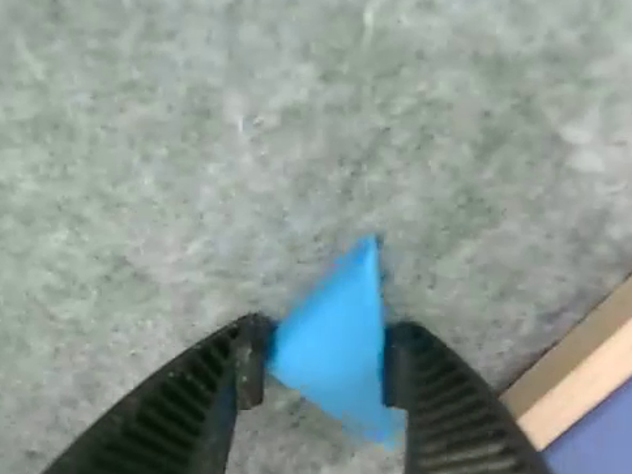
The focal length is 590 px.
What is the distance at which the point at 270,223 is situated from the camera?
0.371ft

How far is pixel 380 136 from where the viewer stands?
0.106 metres

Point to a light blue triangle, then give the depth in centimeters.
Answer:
[340, 302], 11.9 centimeters

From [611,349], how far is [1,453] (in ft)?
0.460

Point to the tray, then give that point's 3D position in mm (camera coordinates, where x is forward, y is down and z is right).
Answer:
[614,334], at (117, 19, 57)

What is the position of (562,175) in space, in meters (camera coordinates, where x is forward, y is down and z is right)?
(0.112, -0.011, 0.045)

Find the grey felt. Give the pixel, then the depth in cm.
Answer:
(144, 98), 10.2 cm

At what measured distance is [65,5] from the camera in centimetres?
9.5

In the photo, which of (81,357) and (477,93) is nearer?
(477,93)

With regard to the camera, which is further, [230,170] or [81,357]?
[81,357]

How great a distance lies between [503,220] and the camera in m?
0.115

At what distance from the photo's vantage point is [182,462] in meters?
0.088

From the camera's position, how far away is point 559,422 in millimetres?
127

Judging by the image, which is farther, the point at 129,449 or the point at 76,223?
the point at 76,223

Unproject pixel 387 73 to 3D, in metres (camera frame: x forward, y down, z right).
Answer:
(0.101, -0.028, 0.012)

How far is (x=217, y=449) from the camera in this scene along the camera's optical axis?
99 mm

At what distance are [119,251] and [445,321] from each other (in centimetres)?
6.9

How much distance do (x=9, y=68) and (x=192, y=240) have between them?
0.143 ft

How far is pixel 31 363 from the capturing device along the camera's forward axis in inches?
5.13

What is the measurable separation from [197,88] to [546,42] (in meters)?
0.059
